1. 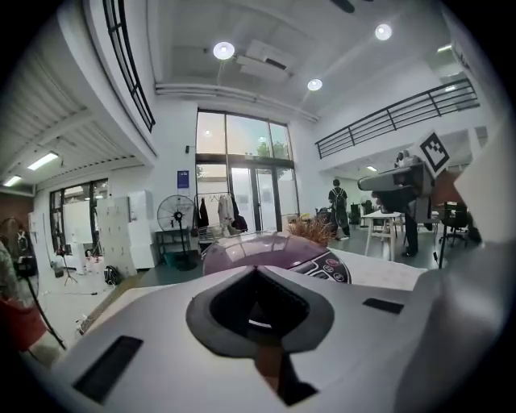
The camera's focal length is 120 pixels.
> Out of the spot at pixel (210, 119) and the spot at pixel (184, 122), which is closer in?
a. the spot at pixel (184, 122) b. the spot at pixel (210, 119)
a.
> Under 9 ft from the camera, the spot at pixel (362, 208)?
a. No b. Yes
a.
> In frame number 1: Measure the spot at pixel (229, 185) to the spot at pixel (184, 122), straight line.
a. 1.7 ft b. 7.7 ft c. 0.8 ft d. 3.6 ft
b.
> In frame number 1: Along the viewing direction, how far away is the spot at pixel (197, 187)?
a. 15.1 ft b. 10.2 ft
b.
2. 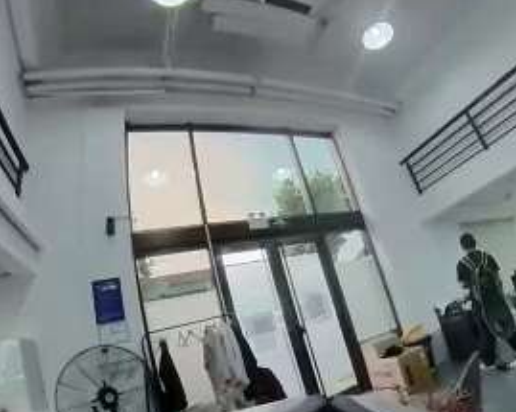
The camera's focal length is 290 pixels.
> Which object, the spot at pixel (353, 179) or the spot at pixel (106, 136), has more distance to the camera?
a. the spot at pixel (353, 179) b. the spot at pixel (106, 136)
a.
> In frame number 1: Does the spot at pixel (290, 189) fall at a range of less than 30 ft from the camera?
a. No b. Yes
b.
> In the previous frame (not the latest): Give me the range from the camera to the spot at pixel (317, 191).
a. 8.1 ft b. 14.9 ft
b.
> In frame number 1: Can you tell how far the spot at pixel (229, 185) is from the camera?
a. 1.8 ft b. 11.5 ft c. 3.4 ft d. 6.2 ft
b.
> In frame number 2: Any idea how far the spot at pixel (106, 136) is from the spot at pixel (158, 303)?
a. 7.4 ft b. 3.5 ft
a.
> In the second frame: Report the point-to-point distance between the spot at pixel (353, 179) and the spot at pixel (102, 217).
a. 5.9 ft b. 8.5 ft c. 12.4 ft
c.
